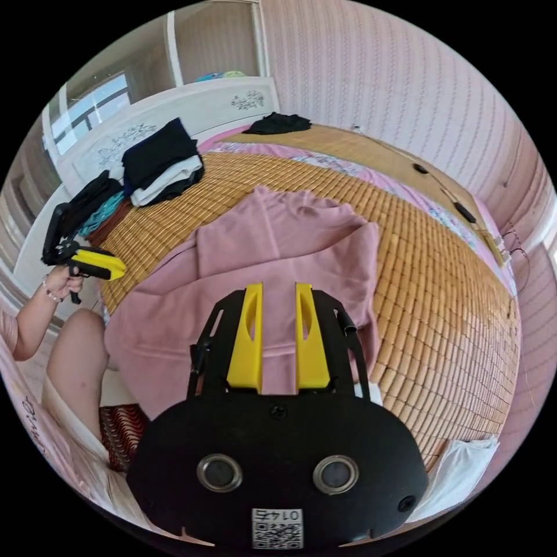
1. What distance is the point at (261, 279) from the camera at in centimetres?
30.5 cm
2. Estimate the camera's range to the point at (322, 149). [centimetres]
72.0 cm
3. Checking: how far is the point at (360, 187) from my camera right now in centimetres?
50.9 cm
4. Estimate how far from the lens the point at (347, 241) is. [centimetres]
33.0 cm
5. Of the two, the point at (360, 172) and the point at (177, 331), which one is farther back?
the point at (360, 172)
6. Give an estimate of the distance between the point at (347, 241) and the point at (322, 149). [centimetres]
78.3 cm
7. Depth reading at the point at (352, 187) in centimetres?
50.9 cm
